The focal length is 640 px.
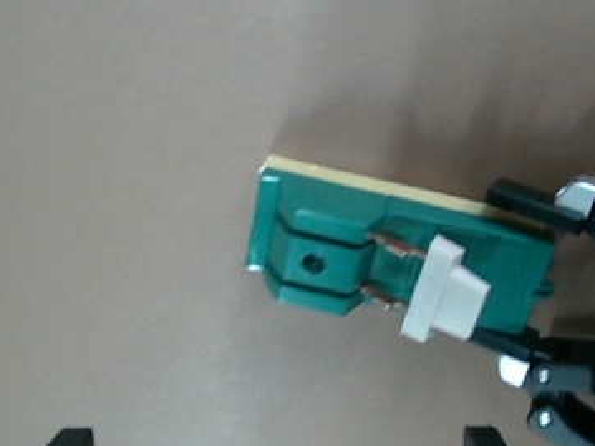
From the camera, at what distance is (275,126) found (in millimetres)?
267

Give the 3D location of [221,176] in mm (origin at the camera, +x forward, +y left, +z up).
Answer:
(279, 33, 20)

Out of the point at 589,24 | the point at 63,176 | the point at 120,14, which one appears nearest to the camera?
the point at 589,24

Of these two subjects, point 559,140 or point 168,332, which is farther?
point 168,332

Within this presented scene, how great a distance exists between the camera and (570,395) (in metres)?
0.263

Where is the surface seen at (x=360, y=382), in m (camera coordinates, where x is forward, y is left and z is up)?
(0.312, -0.031, -0.077)

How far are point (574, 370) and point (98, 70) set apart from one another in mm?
228

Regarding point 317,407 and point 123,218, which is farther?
point 317,407

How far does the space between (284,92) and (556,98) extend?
0.108 meters

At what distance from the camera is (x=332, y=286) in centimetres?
24.1

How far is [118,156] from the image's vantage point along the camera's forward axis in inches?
11.12

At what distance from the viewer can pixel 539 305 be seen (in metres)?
0.282

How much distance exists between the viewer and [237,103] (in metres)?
0.266

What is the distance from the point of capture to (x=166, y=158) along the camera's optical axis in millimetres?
280

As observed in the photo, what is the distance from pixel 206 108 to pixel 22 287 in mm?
134

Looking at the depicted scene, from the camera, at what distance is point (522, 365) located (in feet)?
0.852

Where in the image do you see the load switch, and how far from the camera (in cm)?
(391,264), 24.9 cm

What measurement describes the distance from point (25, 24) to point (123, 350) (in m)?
0.159
